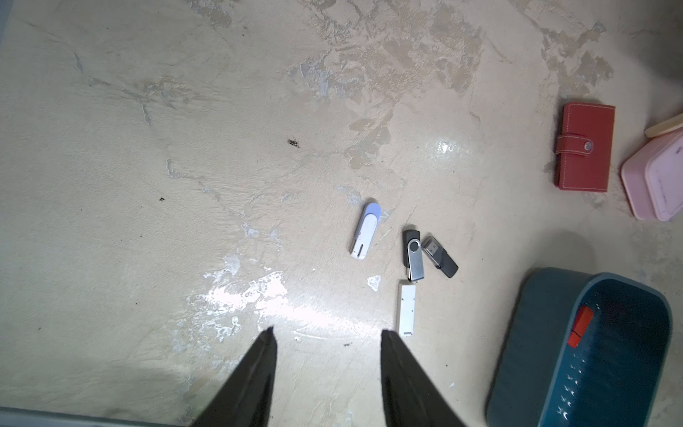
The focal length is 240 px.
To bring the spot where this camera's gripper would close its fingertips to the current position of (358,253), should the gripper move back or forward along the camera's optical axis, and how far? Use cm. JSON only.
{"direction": "forward", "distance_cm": 16.6}

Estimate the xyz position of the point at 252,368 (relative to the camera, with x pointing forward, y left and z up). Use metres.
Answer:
(0.073, 0.025, -0.046)

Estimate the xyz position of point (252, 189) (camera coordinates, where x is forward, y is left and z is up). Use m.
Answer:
(0.239, 0.082, 0.017)

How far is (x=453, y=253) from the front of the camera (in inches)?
11.50

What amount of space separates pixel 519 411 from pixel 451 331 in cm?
9.6

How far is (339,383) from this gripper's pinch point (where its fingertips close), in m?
0.216

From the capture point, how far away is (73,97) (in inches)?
8.06

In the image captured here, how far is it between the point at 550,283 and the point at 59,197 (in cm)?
50.2

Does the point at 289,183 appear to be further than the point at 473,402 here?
No

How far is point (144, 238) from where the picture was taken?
8.66 inches

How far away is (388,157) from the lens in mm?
269

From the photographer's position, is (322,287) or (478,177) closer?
(322,287)

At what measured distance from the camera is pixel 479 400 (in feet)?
1.016

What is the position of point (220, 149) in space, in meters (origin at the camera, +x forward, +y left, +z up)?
(0.231, 0.110, 0.054)

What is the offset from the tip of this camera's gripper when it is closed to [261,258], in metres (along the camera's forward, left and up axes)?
(0.148, 0.074, 0.003)

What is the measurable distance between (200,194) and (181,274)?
74mm

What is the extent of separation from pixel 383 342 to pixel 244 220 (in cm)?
18.5

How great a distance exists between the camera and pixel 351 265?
26.4 cm

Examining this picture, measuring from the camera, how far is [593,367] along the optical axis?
1.098ft

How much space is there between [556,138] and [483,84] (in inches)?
5.10

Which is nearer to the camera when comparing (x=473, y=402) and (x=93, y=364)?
(x=93, y=364)

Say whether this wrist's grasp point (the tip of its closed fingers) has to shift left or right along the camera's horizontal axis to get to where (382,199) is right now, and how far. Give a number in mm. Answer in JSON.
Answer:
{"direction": "right", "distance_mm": 53}

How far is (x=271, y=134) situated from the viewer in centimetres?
24.1

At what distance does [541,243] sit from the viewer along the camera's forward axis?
32.0cm

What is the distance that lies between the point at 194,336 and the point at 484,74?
1.379 ft
